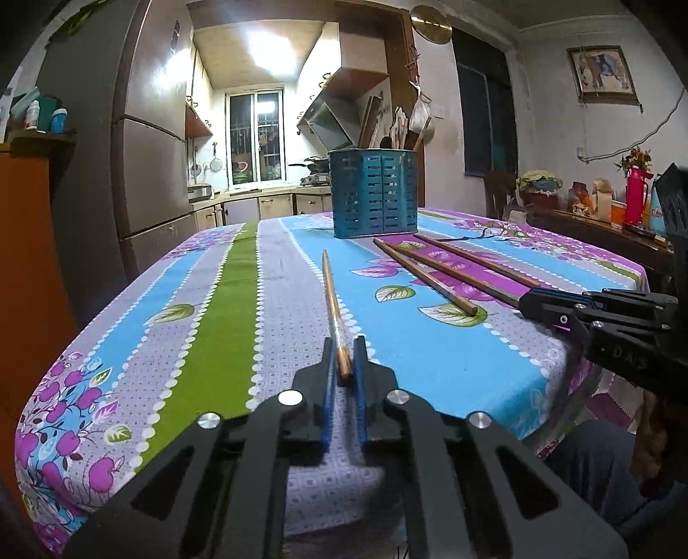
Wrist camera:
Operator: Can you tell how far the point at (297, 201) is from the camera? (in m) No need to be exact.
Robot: Roughly 2.6 m
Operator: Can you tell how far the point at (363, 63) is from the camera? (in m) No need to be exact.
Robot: Roughly 1.4 m
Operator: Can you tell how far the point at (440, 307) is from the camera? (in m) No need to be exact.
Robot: Roughly 0.2 m
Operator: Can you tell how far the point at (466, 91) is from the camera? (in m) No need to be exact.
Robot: Roughly 1.4 m
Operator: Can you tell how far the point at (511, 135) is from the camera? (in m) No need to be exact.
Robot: Roughly 1.7 m
